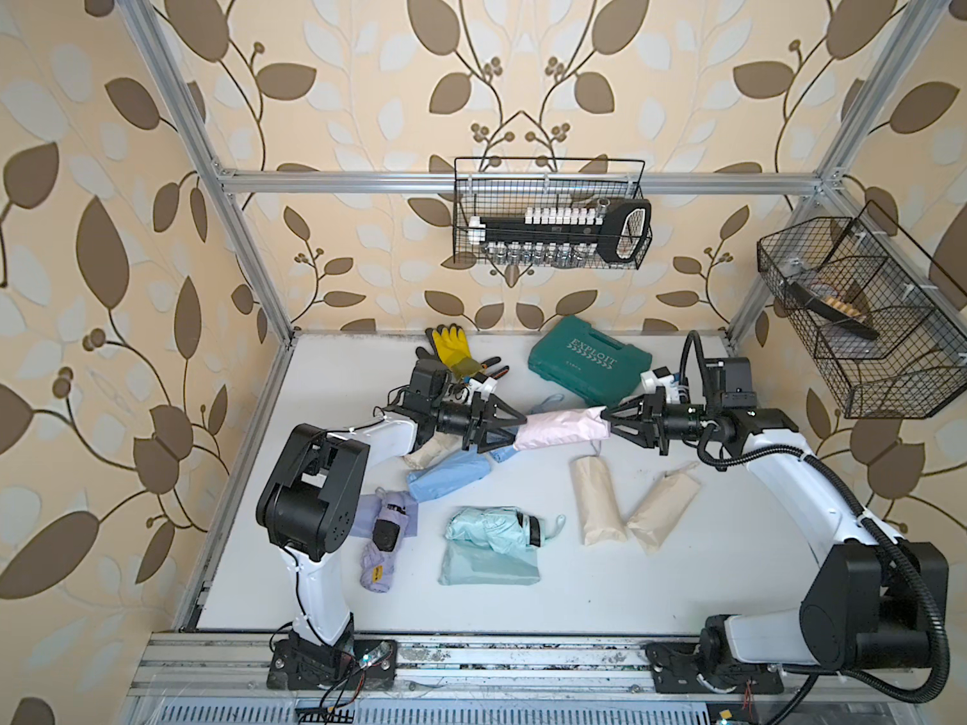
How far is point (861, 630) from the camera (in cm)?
42.4
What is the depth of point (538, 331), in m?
1.258
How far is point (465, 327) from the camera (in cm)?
124.1
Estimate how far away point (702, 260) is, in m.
1.094
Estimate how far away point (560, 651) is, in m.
0.778
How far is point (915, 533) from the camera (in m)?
0.764
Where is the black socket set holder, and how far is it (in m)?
(615, 230), 0.853 m
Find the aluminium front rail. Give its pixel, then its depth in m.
(161, 665), 0.768 m
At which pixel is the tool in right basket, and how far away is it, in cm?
(831, 309), 75.4 cm
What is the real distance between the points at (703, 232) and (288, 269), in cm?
95.0
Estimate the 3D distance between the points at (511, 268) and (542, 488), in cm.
51.3
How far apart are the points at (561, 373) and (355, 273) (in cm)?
54.5
